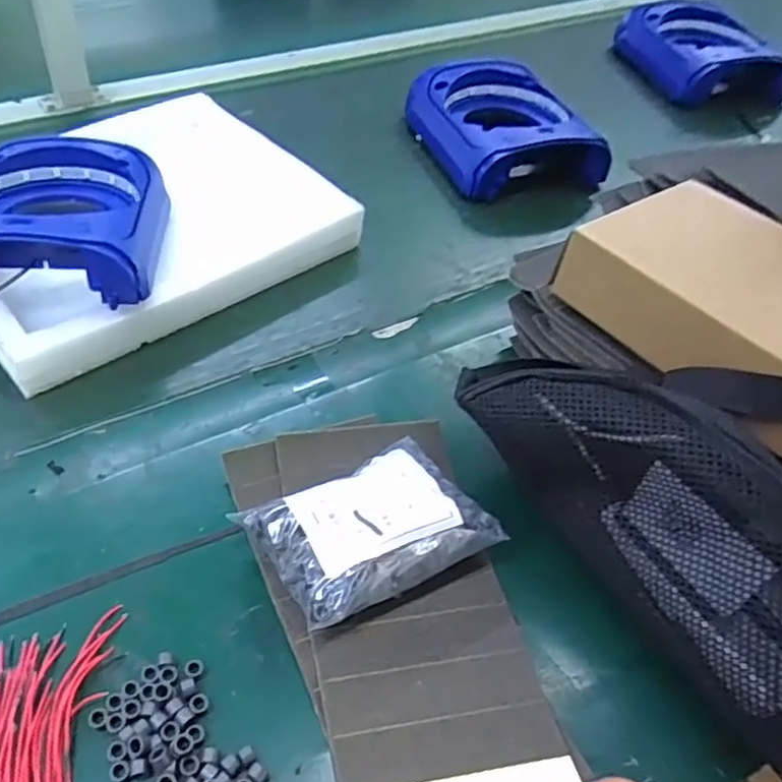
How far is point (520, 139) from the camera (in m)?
0.72
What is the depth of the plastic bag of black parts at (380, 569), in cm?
40.6
